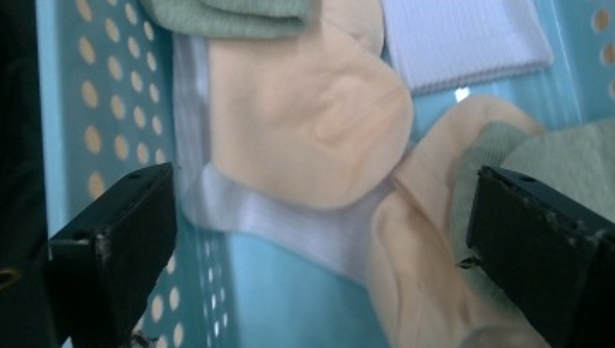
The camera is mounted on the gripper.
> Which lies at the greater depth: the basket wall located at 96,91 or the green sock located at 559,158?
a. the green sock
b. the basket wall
a
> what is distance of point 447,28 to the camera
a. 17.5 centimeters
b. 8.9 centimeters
a
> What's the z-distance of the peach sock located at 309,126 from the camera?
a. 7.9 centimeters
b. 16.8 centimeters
b
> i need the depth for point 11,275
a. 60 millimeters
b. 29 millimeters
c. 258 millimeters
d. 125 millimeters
a
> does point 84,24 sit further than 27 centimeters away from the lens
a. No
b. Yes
a
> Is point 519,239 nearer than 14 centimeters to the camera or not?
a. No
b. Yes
b
